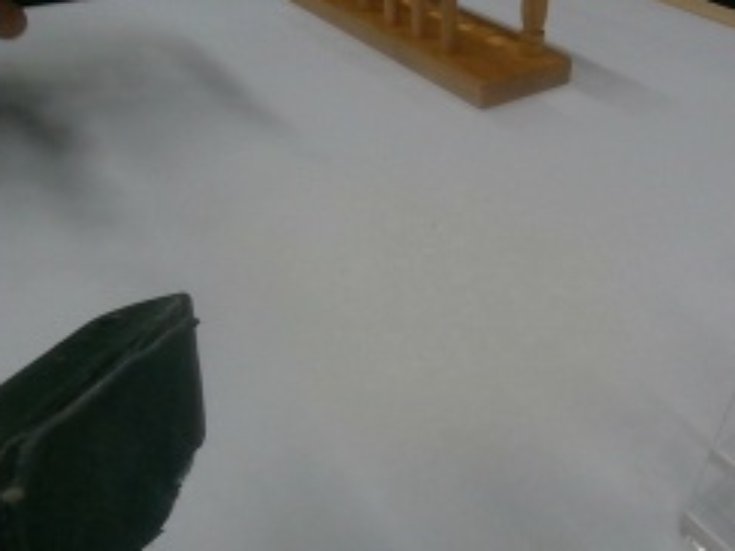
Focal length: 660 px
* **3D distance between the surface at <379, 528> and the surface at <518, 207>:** 16 cm
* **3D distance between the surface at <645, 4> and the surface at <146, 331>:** 52 cm
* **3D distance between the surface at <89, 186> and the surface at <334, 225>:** 12 cm
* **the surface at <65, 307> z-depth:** 24 cm
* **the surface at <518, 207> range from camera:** 28 cm
